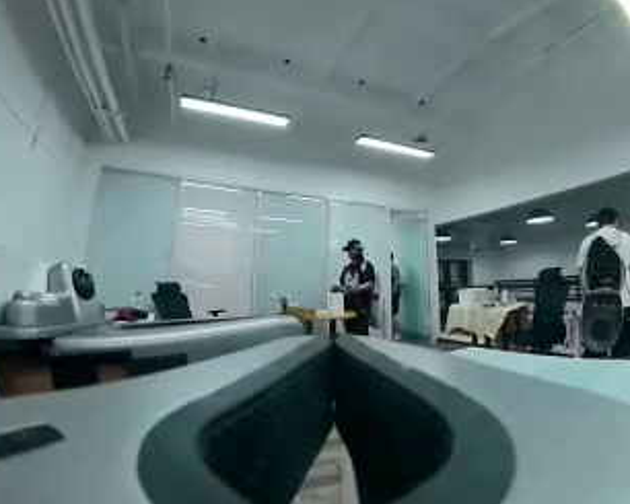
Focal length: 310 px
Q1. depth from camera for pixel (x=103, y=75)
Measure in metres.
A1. 2.135 metres

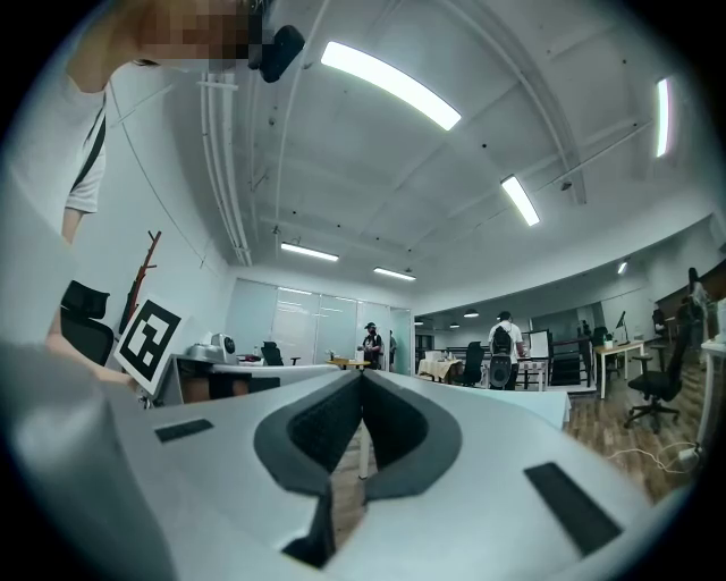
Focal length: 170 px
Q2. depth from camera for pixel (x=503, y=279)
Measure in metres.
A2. 3.283 metres

